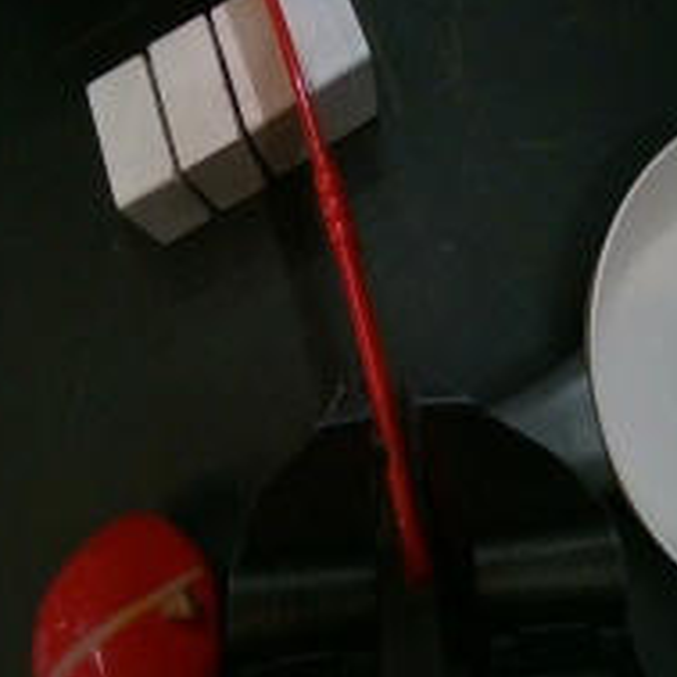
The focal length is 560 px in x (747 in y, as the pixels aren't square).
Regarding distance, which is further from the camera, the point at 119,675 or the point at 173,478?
the point at 173,478

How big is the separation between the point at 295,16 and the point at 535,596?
0.159 meters

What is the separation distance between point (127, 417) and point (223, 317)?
4.4 cm

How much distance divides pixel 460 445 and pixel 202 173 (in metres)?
0.129

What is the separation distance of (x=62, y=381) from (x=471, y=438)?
17.3 centimetres

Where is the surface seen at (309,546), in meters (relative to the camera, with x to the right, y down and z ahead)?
(-0.004, 0.021, 0.077)

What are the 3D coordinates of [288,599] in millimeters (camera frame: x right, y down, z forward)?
(-6, 25, 73)

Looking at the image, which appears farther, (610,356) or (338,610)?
(610,356)

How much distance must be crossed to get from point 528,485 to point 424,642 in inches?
4.64

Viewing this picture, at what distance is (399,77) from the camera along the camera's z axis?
0.711 feet

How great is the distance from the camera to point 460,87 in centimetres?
21.3

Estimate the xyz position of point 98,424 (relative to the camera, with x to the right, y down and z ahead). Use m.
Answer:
(-0.088, 0.023, 0.213)

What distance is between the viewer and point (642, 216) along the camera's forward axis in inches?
7.28

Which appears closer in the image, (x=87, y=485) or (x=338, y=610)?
(x=338, y=610)

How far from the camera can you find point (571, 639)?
7.2 cm

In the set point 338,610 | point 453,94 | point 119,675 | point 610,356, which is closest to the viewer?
point 338,610

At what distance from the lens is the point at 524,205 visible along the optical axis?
20.3cm

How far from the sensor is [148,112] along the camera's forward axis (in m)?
0.188

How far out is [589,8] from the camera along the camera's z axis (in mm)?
210

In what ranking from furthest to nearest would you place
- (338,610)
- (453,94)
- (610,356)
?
(453,94) → (610,356) → (338,610)

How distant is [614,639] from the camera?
0.072 metres

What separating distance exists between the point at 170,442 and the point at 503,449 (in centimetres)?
14.5

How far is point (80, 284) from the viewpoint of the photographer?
0.222 m
